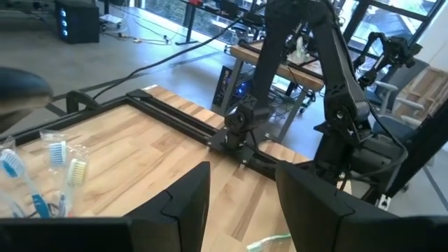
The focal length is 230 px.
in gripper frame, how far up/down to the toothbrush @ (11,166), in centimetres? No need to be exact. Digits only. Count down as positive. 6
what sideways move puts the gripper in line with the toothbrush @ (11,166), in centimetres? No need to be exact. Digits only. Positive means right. -23
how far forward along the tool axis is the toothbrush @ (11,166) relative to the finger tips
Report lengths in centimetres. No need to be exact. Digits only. 10
